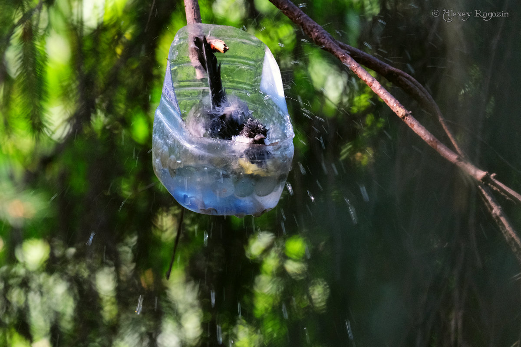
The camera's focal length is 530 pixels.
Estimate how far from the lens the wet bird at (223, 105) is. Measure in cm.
About 50.9 cm
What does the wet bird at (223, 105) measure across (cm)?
About 5.3 cm
